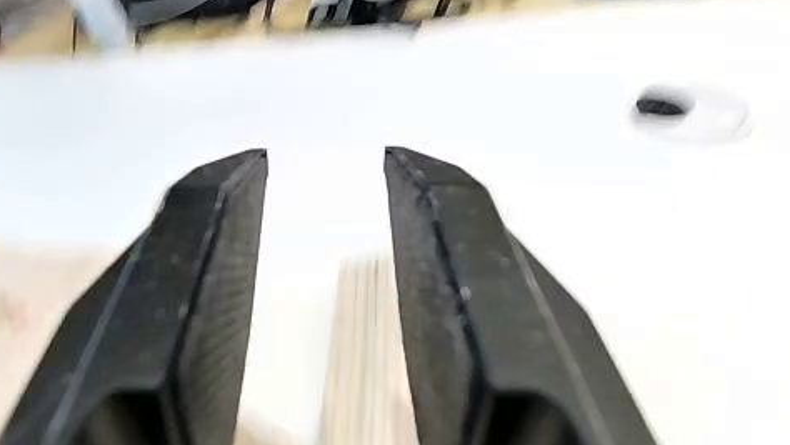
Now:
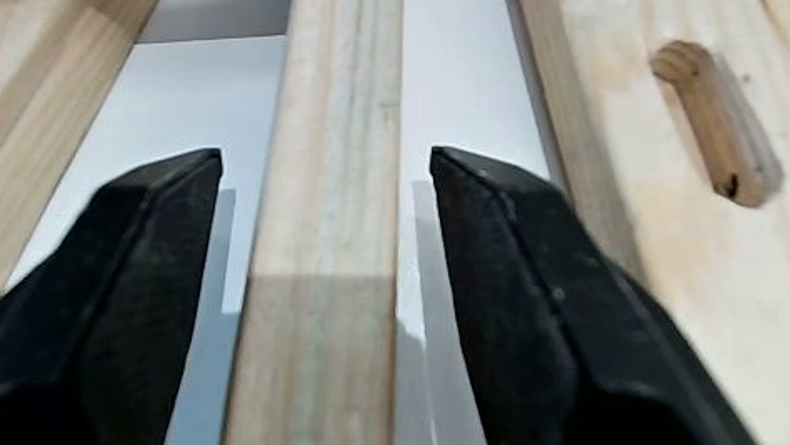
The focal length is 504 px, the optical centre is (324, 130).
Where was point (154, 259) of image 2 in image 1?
on the gripper
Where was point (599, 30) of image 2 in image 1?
out of view
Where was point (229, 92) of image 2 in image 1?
out of view
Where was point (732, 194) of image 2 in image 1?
out of view
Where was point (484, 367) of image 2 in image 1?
on the gripper
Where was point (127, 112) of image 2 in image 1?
out of view
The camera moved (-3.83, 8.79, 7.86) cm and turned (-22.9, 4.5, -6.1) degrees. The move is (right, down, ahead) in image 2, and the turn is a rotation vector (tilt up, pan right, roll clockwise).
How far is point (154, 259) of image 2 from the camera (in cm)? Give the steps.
Match in image 1: it moves with the camera, so can't triangulate
Depth by eye ≈ 7.1 cm
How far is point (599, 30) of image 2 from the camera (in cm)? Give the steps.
Match in image 1: out of view, so can't triangulate
Depth by eye ≈ 9.6 cm
